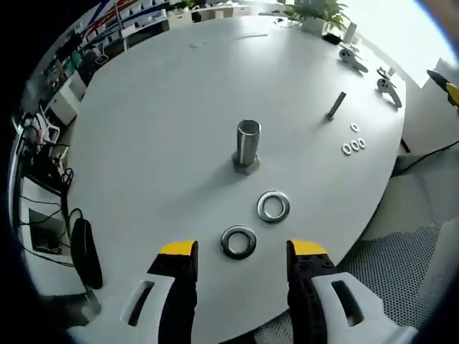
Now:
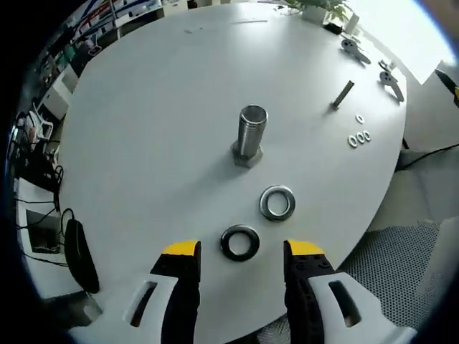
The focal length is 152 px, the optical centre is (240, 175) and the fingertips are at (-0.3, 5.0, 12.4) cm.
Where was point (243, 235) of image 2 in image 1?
[242, 235]
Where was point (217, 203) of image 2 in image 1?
[218, 206]
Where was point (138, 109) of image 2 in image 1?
[144, 119]
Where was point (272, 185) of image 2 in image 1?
[269, 191]
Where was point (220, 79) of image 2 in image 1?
[222, 93]
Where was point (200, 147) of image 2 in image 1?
[203, 157]
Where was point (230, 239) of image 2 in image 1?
[229, 239]
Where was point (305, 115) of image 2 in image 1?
[302, 125]
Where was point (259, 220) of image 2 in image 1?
[256, 222]
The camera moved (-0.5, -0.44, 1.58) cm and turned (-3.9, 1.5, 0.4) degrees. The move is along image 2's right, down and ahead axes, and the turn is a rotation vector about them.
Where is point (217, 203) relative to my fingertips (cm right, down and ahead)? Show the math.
In image 1: (218, 206)
Lens distortion: small
With the camera's turn undone = (218, 206) rotated by (3.9, -1.5, -0.4) degrees = (214, 196)
Parallax in y = 196 - 203 = -7 px, too small to triangulate
Depth: about 14.4 cm
Right of the camera = (x - centre x) * depth / focal length = (217 - 240) * 14.4 / 152 = -2.2 cm
Down from the camera = (y - centre y) * depth / focal length = (203 - 175) * 14.4 / 152 = 2.7 cm
Offset = (right, down, depth) - fingertips = (-2.2, 2.7, 14.4) - (-0.3, 5.0, 12.4) = (-1.9, -2.3, 2.0) cm
Between the fingers? no
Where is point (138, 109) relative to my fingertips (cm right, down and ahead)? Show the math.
In image 1: (144, 119)
Lens distortion: too large to triangulate
Depth: about 17.4 cm
Right of the camera: about -15.4 cm
Down from the camera: about -9.9 cm
Offset = (right, down, depth) - fingertips = (-15.4, -9.9, 17.4) - (-0.3, 5.0, 12.4) = (-15.1, -14.9, 5.0) cm
Between the fingers? no
